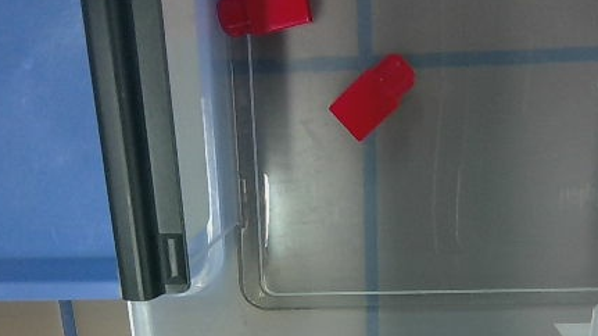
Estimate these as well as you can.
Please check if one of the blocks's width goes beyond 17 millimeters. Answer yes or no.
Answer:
Yes.
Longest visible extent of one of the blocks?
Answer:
About 58 millimeters.
